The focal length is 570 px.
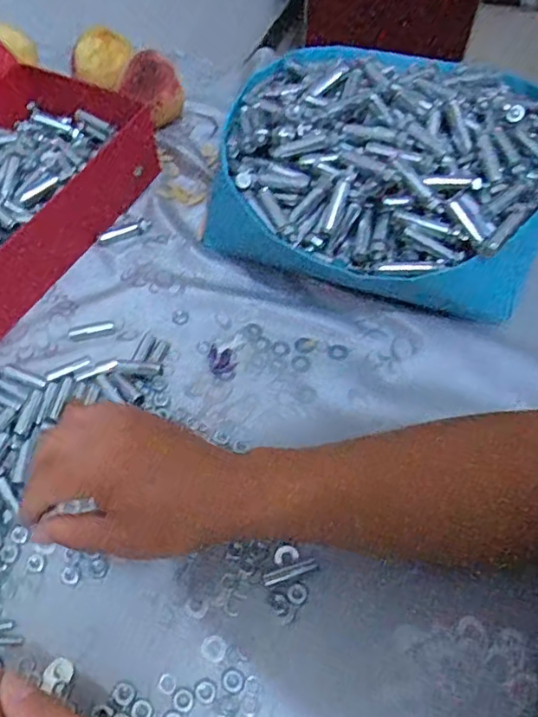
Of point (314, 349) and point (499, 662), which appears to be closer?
point (499, 662)

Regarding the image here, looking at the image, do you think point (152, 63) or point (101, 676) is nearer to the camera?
point (101, 676)

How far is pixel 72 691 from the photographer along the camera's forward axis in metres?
0.342

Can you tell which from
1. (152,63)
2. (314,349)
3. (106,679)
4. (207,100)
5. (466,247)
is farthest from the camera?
(207,100)

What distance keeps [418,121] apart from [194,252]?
219mm

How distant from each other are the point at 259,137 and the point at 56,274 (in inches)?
11.42

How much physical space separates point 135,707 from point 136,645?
0.036 meters

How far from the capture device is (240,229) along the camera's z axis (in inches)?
19.56

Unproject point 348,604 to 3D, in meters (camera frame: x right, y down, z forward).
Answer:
(0.051, 0.163, 0.379)

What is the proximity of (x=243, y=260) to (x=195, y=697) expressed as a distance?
36.9 centimetres

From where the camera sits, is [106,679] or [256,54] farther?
[256,54]

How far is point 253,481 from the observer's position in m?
0.340

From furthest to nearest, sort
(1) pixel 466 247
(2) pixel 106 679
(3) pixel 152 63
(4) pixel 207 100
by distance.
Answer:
(4) pixel 207 100 > (3) pixel 152 63 > (1) pixel 466 247 > (2) pixel 106 679

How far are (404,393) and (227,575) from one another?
0.202 metres

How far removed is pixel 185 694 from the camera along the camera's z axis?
1.131 ft

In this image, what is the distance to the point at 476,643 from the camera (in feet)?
1.210

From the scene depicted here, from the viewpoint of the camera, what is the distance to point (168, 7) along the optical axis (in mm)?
766

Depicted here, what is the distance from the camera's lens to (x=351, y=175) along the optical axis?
45.2cm

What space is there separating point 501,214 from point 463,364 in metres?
0.118

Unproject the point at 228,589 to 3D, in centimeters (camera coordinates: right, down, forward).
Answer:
(-2.9, 15.8, 38.3)

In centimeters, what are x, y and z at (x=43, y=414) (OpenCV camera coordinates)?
(-18.2, 4.5, 44.2)

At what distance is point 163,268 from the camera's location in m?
0.537

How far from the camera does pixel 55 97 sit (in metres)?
0.607
